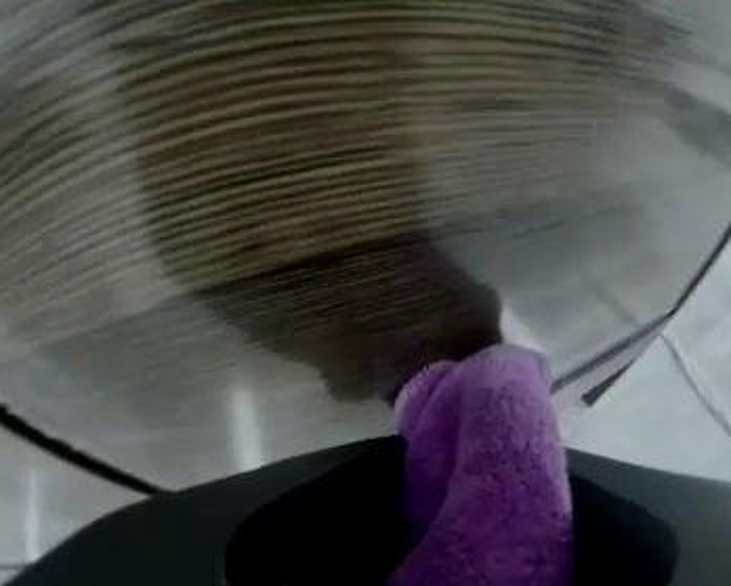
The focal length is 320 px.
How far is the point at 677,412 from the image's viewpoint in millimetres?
315

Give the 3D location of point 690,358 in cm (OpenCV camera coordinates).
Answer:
(53.6, 11.8, 35.9)

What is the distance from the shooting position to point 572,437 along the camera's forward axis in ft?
1.110

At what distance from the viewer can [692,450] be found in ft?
0.910

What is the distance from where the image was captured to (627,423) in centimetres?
33.1

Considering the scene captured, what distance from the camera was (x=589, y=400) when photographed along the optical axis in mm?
356

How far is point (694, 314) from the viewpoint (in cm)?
40.8

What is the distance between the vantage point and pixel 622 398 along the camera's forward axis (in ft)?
1.163

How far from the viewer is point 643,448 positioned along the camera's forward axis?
304mm

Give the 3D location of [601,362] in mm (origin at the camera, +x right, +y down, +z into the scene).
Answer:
(169, 53, 188)

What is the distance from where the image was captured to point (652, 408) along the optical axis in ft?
1.091
